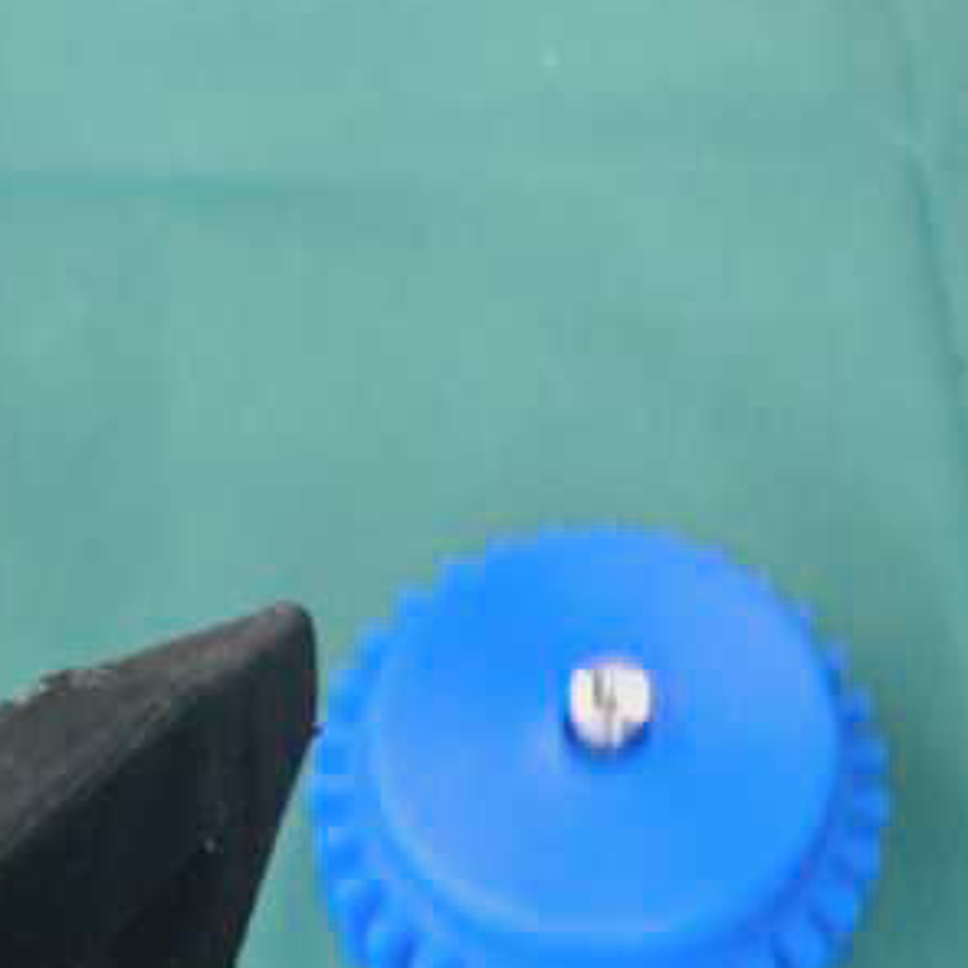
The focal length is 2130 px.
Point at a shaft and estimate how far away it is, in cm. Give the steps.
Position in the image: (605, 697)
Endpoints: (611, 657), (611, 749)
Span in pixels = 749 - 657 = 92 px
Real span ≈ 1.4 cm
Depth = focal length × real span / span in pixels = 2130 × 1.4 / 92 = 32.4 cm
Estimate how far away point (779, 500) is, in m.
0.391
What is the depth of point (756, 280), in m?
0.416
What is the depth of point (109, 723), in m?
0.114
